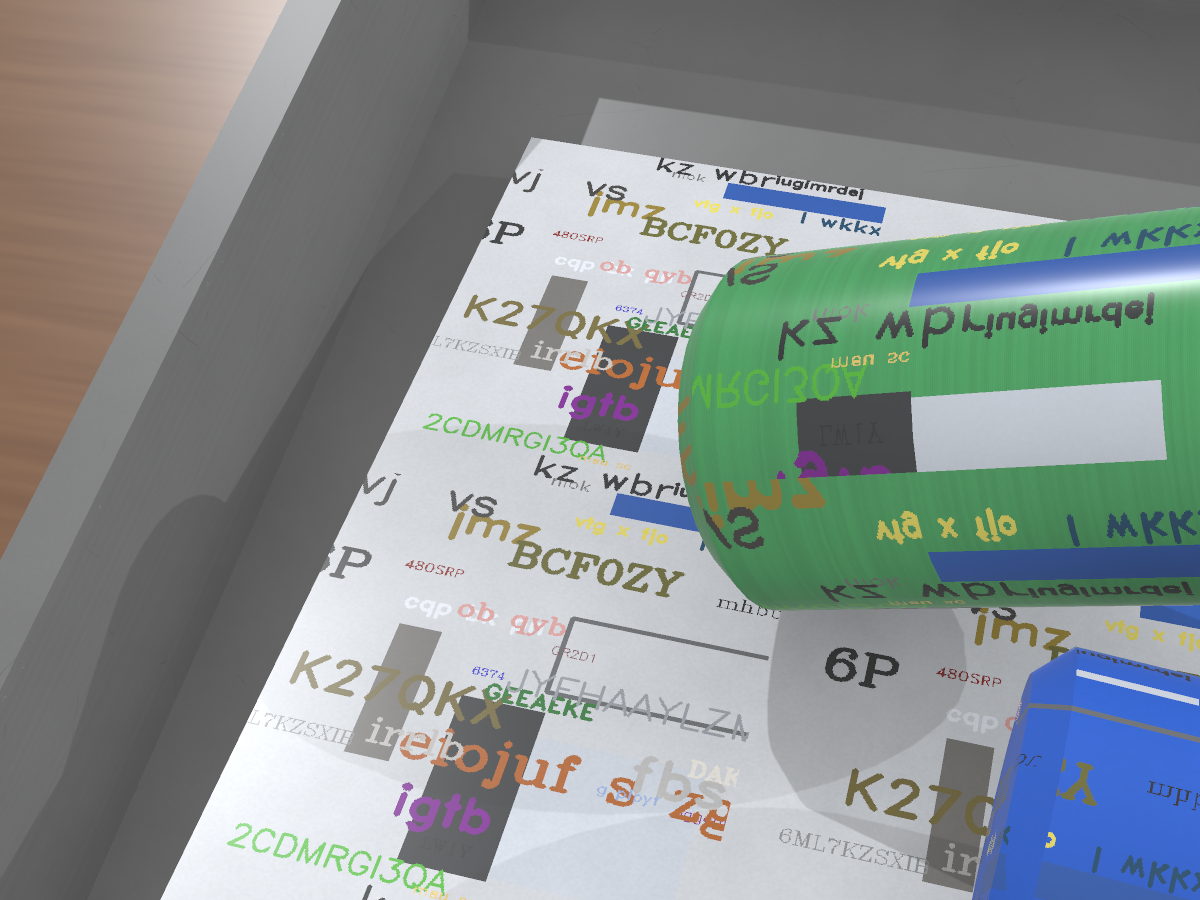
Input: Need depth of the spot at [163, 881] from the camera. Measure in cm. Digits only.
Output: 42.3
Input: how far away is the spot at [627, 884] from the camera in this shot
Measure in cm. Digits only.
Output: 35.1
Input: depth check: the spot at [1037, 403] vs the spot at [208, 130], which is farther
Output: spot at [208, 130]
